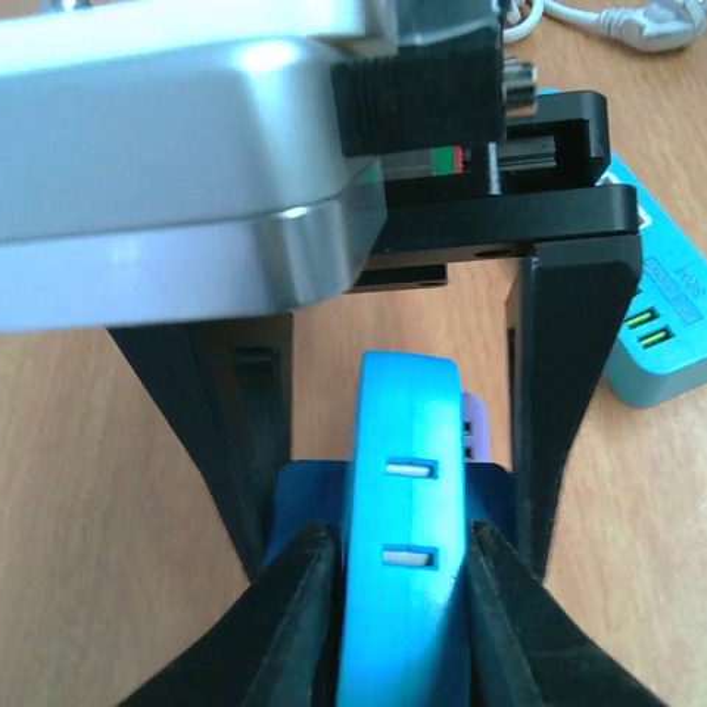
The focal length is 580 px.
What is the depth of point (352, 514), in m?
0.083
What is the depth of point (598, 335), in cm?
10.7
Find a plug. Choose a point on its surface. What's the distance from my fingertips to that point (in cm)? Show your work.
Where the fingertips would meet: at (399, 553), depth ≈ 9.5 cm
Plug: at (401, 442), depth ≈ 8.9 cm
Ahead = object depth - fingertip depth = 8.9 - 9.5 = -0.6 cm
Right of the fingertips ≈ 0.0 cm
Down from the fingertips ≈ -1.9 cm
Total distance = sqrt(ahead^2 + right^2 + down^2) = sqrt((-0.6)^2 + 0.0^2 + (-1.9)^2) = 2.0 cm
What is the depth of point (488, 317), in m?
0.264
